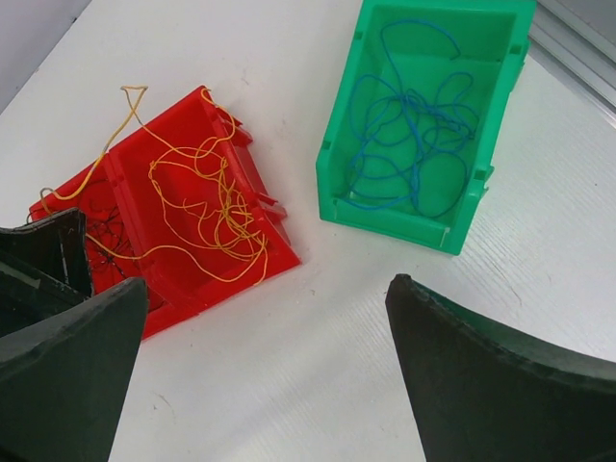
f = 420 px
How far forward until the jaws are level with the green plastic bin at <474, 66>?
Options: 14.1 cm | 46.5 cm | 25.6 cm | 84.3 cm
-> 25.6 cm
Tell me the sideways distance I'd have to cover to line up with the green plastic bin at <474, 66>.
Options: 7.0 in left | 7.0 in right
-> 7.0 in right
